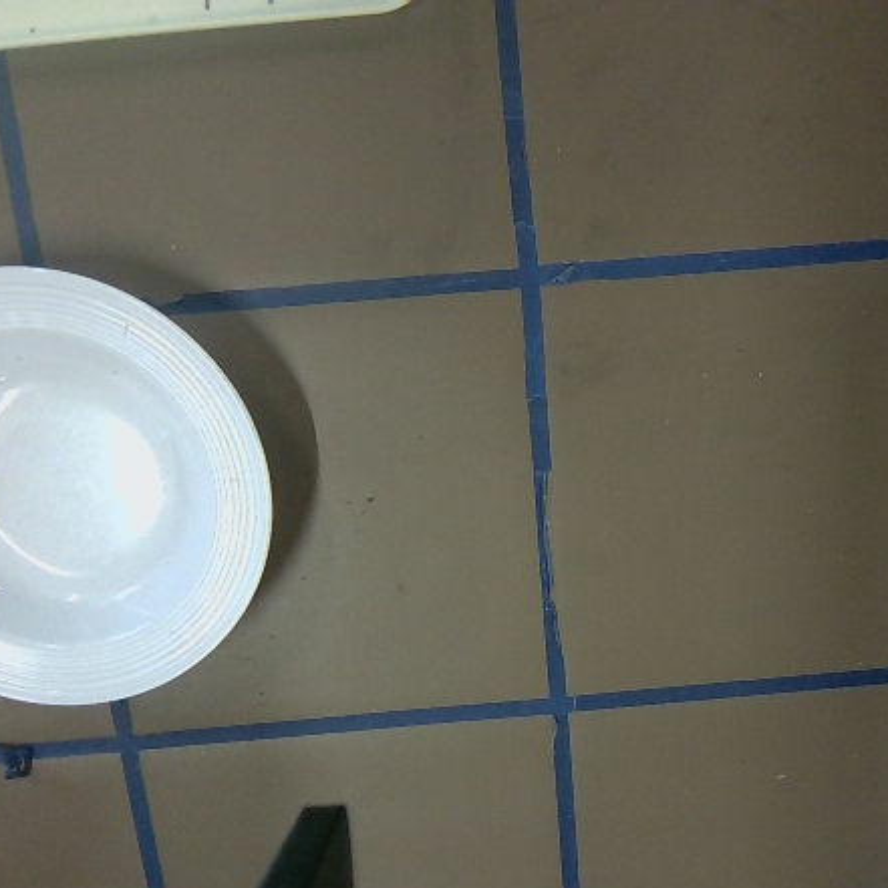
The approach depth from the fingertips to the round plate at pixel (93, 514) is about 0.33 metres.
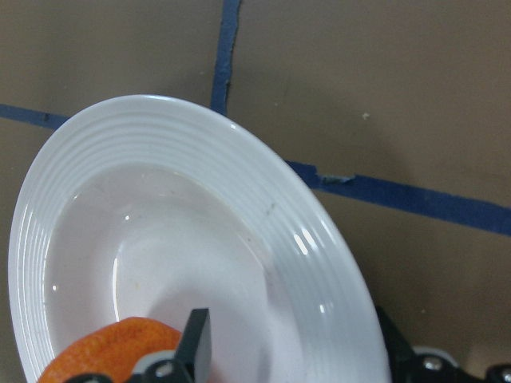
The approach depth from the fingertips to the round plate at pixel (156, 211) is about 0.03 metres.
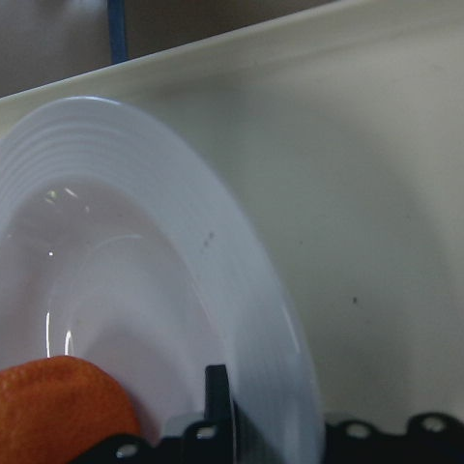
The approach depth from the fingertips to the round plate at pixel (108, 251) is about 0.03 metres.
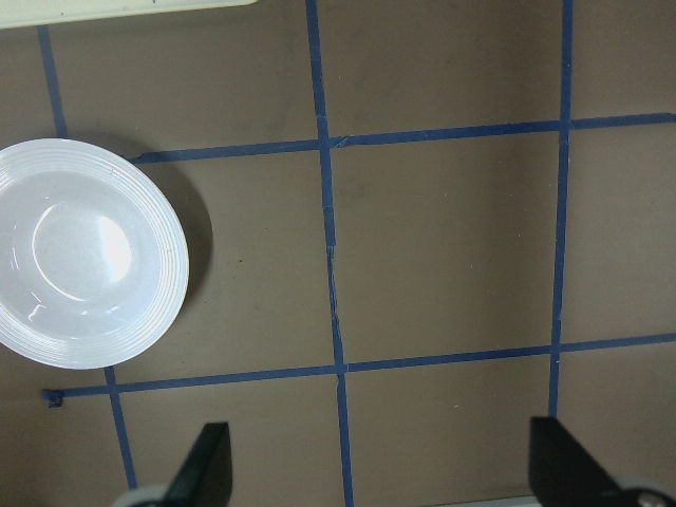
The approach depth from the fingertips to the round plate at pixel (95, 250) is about 0.33 metres.
